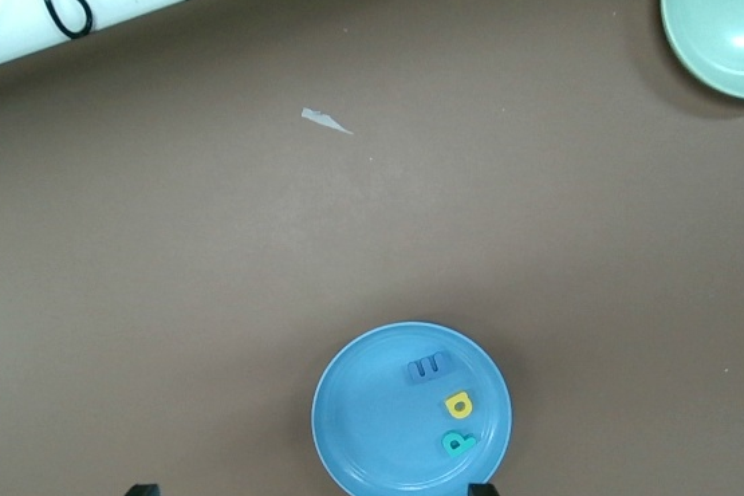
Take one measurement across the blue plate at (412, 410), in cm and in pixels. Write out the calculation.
Real size ≈ 19.6 cm
Opposite edges: (342, 487), (480, 348)
Size in pixels = √((480 - 342)² + (487 - 348)²) = 196 px
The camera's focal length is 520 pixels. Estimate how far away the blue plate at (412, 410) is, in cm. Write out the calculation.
Distance = focal length × real size / size in pixels = 520 × 19.6 / 196 = 52.0 cm
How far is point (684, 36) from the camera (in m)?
0.484
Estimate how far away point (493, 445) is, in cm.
52.1
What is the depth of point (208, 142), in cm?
51.4
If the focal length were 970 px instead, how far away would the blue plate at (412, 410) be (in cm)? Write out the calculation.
Distance = focal length × real size / size in pixels = 970 × 19.6 / 196 = 97.0 cm
